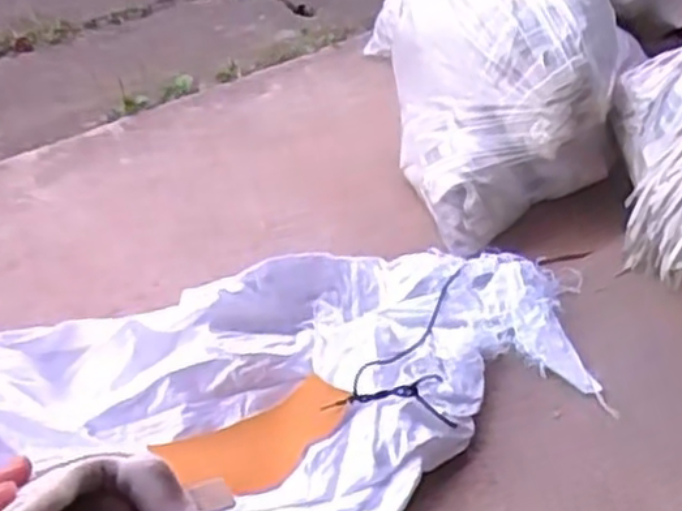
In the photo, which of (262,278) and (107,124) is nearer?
(262,278)

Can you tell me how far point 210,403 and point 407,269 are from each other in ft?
1.063

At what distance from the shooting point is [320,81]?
1706mm

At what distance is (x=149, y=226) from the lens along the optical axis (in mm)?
1370

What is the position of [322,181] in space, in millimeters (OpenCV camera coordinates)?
(-27, -123, 1510)

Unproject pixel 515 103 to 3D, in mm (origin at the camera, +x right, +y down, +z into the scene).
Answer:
(243, -209, 1210)

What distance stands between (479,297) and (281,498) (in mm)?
375

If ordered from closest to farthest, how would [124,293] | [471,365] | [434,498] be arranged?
[434,498] < [471,365] < [124,293]

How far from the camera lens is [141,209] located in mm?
1421

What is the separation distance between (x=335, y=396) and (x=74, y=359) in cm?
35.2

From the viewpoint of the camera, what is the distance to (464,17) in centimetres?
133.7

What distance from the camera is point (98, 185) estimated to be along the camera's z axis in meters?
1.460

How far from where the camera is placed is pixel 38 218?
4.372ft

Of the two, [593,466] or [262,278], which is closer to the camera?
[593,466]

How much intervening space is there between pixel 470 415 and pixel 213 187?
687 mm

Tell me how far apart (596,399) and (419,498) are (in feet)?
0.840

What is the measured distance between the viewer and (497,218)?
1233 millimetres

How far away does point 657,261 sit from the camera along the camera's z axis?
1.144 meters

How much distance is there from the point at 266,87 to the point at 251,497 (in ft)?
3.163

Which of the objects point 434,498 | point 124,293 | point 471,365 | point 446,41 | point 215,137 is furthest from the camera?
point 215,137

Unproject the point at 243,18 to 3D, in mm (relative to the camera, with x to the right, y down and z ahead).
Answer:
(-214, -531, 2055)

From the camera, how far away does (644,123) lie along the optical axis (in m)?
1.201

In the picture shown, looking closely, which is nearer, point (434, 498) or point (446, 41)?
point (434, 498)
